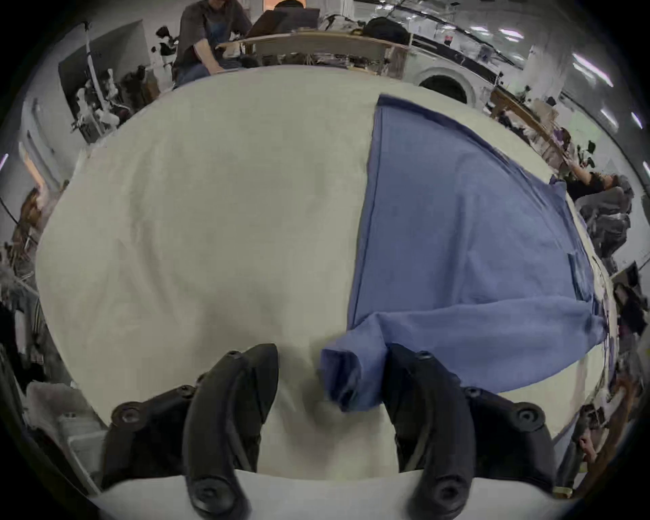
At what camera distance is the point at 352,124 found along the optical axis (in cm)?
21.6

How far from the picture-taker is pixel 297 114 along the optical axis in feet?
0.712

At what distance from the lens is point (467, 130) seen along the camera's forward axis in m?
0.229

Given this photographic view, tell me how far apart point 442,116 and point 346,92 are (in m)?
0.186

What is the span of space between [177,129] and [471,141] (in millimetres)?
499

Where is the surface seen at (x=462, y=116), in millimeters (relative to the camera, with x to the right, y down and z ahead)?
(400, -422, 362)

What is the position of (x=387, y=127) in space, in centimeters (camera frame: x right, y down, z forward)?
(8.5, -18.4, 21.6)

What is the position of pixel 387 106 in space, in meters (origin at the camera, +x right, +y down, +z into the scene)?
(0.101, -0.254, 0.240)

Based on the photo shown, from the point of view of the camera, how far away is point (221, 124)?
0.667 ft

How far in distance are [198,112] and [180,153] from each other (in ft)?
0.464

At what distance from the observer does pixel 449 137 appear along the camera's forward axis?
22.7cm

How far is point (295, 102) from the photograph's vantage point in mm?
240

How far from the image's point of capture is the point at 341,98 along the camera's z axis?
0.260 metres

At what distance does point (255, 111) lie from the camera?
220 mm

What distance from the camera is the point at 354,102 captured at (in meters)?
0.255
